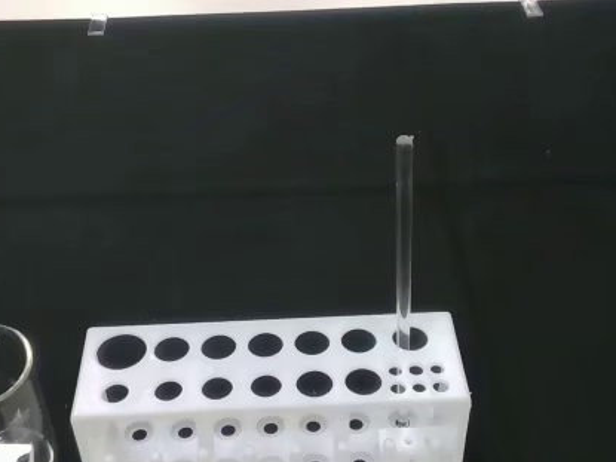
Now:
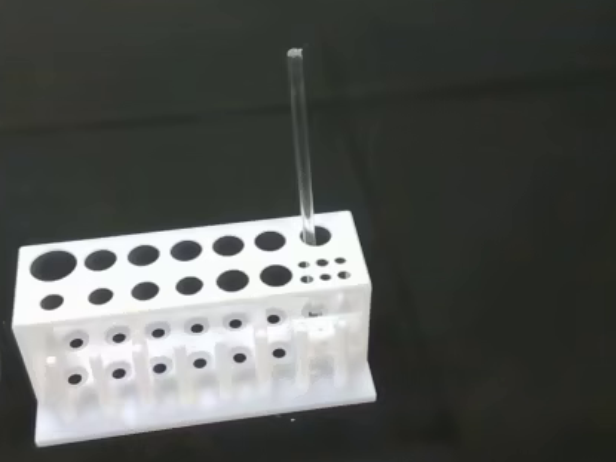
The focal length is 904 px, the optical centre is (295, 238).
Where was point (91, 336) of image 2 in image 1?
[155, 430]
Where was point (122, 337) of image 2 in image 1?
[188, 432]
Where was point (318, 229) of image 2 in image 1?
[413, 331]
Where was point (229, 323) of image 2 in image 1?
[306, 425]
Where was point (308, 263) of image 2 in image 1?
[399, 370]
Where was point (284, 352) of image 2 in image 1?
out of view
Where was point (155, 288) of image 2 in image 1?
[227, 386]
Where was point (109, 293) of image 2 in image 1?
[177, 388]
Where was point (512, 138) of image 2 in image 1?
out of view
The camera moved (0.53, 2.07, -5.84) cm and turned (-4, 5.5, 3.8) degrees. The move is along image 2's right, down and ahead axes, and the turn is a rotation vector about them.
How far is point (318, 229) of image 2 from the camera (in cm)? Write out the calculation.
Match in image 1: (413, 331)
Lens distortion: small
Corrected for the turn = (413, 331) rotated by (4, -5.5, -3.8) degrees = (329, 262)
Disparity in y = 262 - 229 = 33 px
Pixels from centre = 262 - 238 = 24 px
Depth = (focal length * move down - pixels from centre * move ahead) / disparity = (904 * 2.07 - 24 * (-5.84)) / 33 = (1871.28 - (-140.16)) / 33 = 2011.44 / 33 = 61.0 cm
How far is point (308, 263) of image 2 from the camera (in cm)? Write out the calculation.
Match in image 1: (399, 370)
Lens distortion: small
Corrected for the turn = (399, 370) rotated by (4, -5.5, -3.8) degrees = (318, 301)
Disparity in y = 301 - 263 = 38 px
Pixels from centre = 301 - 238 = 63 px
Depth = (focal length * move down - pixels from centre * move ahead) / disparity = (904 * 2.07 - 63 * (-5.84)) / 38 = (1871.28 - (-367.92)) / 38 = 2239.2 / 38 = 58.9 cm
